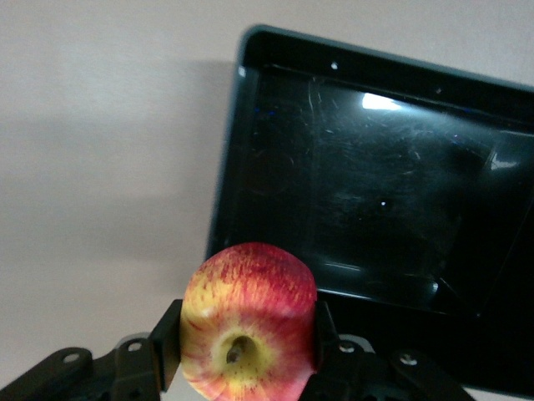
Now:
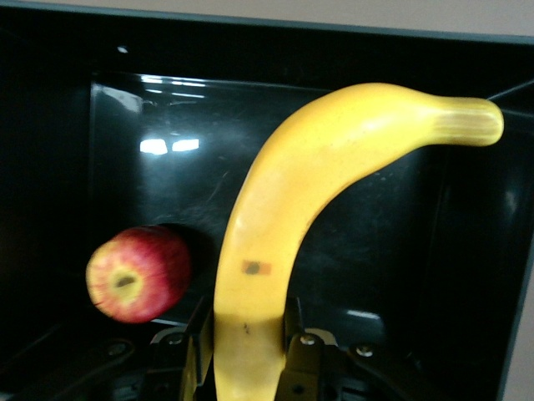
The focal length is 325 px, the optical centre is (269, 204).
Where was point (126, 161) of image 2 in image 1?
[282, 150]
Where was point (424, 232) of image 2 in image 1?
[512, 227]
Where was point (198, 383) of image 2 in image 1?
on the gripper
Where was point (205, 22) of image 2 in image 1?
[451, 74]
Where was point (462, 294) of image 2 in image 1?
out of view
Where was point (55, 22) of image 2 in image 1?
[310, 47]
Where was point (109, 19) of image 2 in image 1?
[368, 57]
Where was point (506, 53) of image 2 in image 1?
out of view
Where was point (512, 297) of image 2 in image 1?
out of view
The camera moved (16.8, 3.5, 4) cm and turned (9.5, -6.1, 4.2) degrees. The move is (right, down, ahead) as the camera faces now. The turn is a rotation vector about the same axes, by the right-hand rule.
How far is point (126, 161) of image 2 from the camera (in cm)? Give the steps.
Match in image 1: (282, 150)
Lens distortion: small
With the camera's turn undone = (282, 150) rotated by (-9.5, 6.1, -4.2) degrees = (315, 202)
Shift in x = 315 − 126 = 189 px
Pixels from centre = 315 − 269 = 46 px
Depth = (focal length × move right − pixels from centre × move ahead) / shift = (325 × 16.8 − 46 × 4) / 189 = (5460 − 184) / 189 = 5276 / 189 = 27.9 cm
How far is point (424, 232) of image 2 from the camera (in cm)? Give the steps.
Match in image 1: (512, 227)
Lens distortion: small
With the camera's turn undone = (512, 227) rotated by (-9.5, 6.1, -4.2) degrees = (581, 266)
Shift in x = 581 − 424 = 157 px
Pixels from centre = 581 − 269 = 312 px
Depth = (focal length × move right − pixels from centre × move ahead) / shift = (325 × 16.8 − 312 × 4) / 157 = (5460 − 1248) / 157 = 4212 / 157 = 26.8 cm
